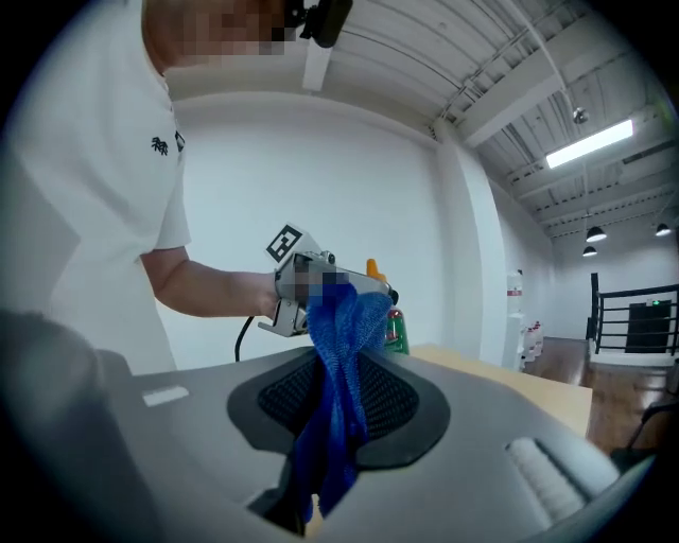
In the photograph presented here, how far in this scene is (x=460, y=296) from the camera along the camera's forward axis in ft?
3.568

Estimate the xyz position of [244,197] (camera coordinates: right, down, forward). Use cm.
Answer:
(-58.1, -41.8, 82.6)

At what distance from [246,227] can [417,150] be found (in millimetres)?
1555

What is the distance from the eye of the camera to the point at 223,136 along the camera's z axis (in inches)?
30.90

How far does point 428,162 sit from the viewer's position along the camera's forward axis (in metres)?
1.219

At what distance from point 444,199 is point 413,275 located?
78.5 cm

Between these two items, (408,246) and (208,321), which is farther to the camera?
(408,246)

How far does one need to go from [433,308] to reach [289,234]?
4.052 ft

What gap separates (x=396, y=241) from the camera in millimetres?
1060

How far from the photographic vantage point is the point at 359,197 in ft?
3.320

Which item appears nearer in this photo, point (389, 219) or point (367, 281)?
point (367, 281)

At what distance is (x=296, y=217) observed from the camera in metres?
0.904

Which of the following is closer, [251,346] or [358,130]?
[251,346]

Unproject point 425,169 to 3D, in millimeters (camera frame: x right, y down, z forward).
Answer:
(749, -880, 1201)

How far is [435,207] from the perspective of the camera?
1187 mm

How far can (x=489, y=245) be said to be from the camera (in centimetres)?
102.8

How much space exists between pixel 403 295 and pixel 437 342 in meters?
0.544
